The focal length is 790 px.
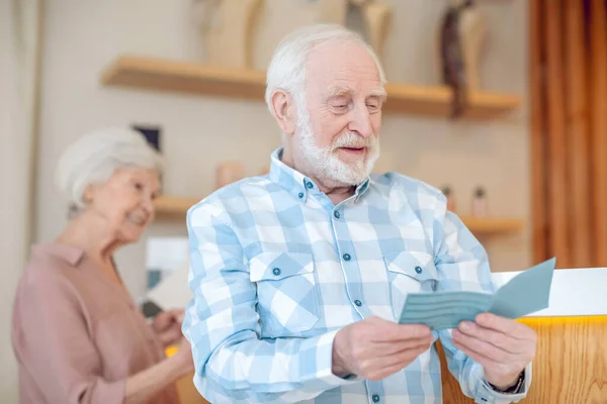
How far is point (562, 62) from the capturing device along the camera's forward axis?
12.1 ft

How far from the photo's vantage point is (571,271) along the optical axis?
146cm

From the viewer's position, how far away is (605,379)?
4.86ft

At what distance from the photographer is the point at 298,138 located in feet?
4.86

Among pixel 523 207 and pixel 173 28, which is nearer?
pixel 173 28

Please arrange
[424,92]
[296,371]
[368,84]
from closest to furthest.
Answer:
1. [296,371]
2. [368,84]
3. [424,92]

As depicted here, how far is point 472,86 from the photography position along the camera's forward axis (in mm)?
3518

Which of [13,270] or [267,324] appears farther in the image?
[13,270]

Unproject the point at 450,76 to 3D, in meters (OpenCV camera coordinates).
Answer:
(0.66, -0.56, 3.51)

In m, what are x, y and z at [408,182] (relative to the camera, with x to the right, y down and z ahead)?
(0.20, -0.04, 1.50)

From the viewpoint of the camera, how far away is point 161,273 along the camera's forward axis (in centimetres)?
312

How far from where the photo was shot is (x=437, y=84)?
364 centimetres

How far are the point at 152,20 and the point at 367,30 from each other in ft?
3.03

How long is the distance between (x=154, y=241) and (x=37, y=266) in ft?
3.46

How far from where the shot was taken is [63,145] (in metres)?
3.04

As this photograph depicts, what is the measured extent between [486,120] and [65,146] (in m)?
1.96

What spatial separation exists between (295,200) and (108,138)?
1.15 metres

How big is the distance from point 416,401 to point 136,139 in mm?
1430

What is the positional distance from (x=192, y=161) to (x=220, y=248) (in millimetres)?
2003

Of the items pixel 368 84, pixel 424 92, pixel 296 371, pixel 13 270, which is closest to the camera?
pixel 296 371

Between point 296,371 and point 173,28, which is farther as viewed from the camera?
point 173,28

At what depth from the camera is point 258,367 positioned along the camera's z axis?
114 centimetres

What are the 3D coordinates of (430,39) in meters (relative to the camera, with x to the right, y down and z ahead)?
(0.60, -0.77, 3.71)
